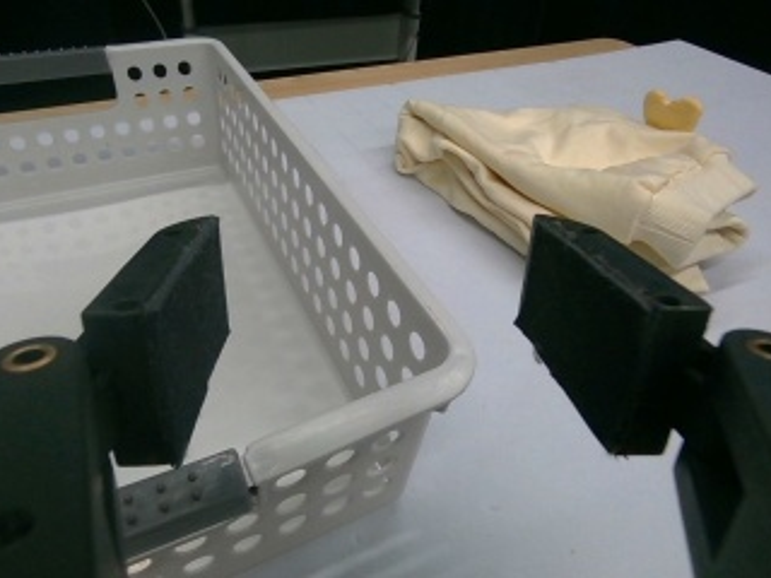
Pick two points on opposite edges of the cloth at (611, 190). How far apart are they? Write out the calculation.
Real size ≈ 20.3 cm
Edge pixels: (398, 145), (738, 218)
Apparent size = √((738 - 398)² + (218 - 145)²) = 348 px
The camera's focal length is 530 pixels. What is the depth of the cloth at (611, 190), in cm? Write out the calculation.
Distance from the camera = focal length · real size / apparent size = 530 · 20.3 / 348 = 30.9 cm
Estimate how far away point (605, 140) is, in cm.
34.5
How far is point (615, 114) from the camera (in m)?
0.379
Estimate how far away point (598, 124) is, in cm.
35.7
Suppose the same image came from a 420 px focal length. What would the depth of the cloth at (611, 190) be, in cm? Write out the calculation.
Distance from the camera = focal length · real size / apparent size = 420 · 20.3 / 348 = 24.5 cm
